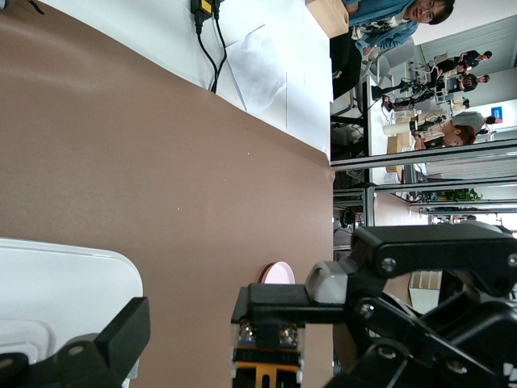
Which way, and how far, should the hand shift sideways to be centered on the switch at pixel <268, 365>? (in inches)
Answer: 0.5 inches to the right
